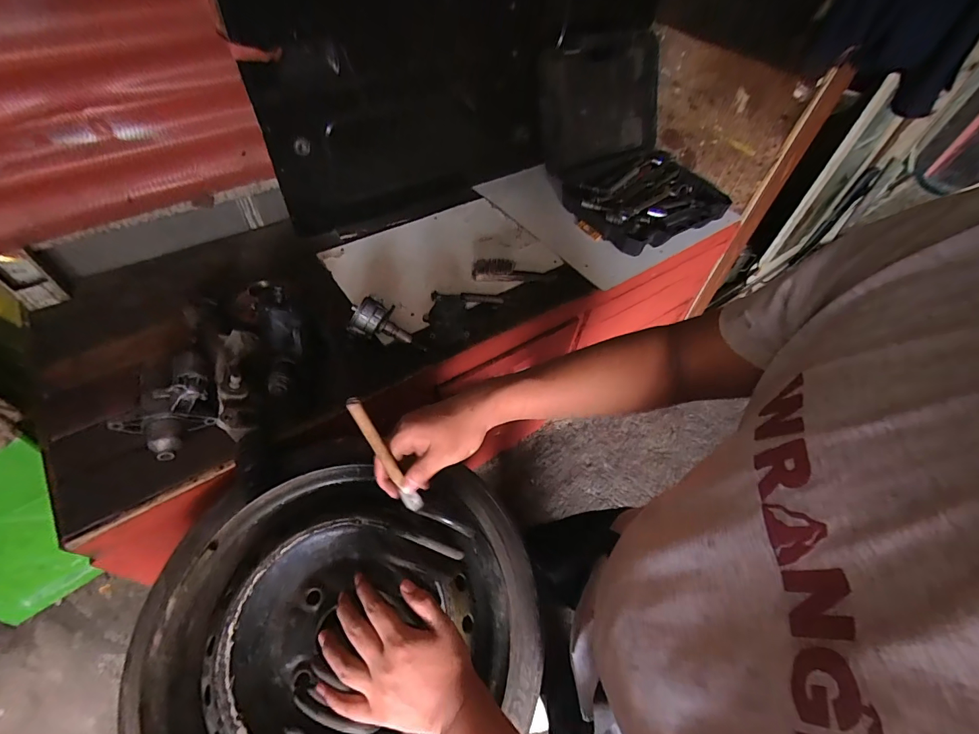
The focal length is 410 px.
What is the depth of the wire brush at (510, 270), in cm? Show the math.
Edge pixels: (471, 270), (556, 273)
Physical span parallel to the image plane ≈ 21.5 cm
Apparent span = √((556 − 471)² + (273 − 270)²) = 85 px
Depth = focal length × physical span / apparent span = 410 × 21.5 / 85 = 103.7 cm
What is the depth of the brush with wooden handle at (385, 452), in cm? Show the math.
Edge pixels: (348, 399), (419, 510)
Physical span parallel to the image plane ≈ 12.6 cm
Apparent span = √((419 − 348)² + (510 − 399)²) = 132 px
Depth = focal length × physical span / apparent span = 410 × 12.6 / 132 = 39.1 cm
